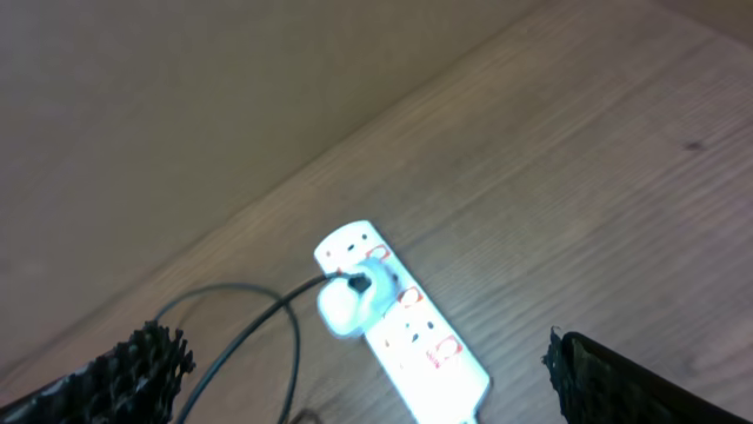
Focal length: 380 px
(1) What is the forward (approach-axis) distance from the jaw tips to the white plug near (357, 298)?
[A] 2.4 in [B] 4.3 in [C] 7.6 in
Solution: [C] 7.6 in
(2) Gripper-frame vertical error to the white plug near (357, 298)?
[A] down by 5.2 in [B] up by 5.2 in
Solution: [A] down by 5.2 in
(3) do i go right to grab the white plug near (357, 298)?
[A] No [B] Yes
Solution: [A] No
